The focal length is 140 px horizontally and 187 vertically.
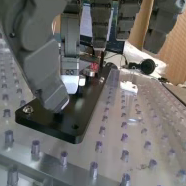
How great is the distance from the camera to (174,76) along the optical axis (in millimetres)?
2532

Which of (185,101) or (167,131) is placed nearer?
(167,131)

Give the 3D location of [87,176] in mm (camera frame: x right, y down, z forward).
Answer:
(-4, 45, 99)

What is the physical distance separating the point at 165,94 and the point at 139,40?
2.587 metres

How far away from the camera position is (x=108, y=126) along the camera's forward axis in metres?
0.161

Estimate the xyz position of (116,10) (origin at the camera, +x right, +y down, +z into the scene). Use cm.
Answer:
(19.2, -50.9, 110.4)

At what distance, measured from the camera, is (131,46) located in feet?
3.756

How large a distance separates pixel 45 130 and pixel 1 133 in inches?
1.40

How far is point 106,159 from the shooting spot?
11.7cm

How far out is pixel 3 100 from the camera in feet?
0.534

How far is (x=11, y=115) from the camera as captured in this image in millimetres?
141

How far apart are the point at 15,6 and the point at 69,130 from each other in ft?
0.288

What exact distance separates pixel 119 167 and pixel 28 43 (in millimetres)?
95

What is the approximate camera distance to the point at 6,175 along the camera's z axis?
0.289 ft

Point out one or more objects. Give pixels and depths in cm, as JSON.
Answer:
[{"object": "bar", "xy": [64, 122], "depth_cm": 13.6}]

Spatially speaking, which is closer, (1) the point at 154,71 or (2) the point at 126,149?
(2) the point at 126,149

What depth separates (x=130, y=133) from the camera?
15.8 centimetres

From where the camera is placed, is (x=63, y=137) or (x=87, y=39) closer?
(x=63, y=137)
